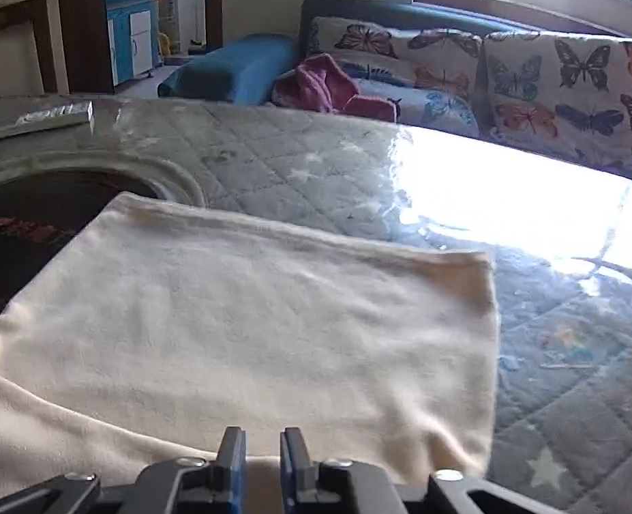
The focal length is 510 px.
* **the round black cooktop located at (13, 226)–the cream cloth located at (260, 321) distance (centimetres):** 23.8
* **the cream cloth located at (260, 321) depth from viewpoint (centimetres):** 27.8
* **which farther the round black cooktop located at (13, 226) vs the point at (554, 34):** point at (554, 34)
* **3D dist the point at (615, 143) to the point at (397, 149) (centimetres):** 143.1
